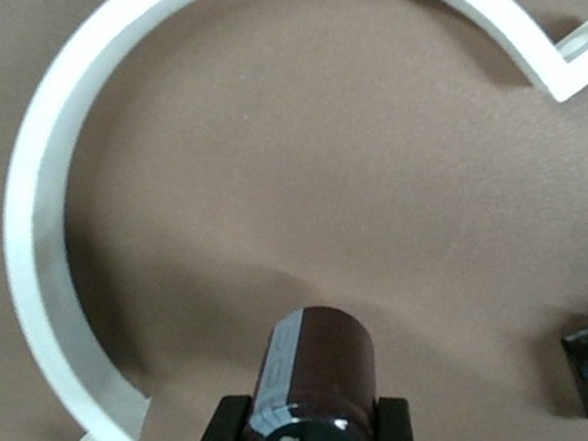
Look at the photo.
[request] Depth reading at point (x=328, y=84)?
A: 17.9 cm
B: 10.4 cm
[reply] A
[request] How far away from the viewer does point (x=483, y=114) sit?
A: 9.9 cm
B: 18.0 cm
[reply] B
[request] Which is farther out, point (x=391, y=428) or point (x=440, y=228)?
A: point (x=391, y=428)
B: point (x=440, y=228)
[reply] B
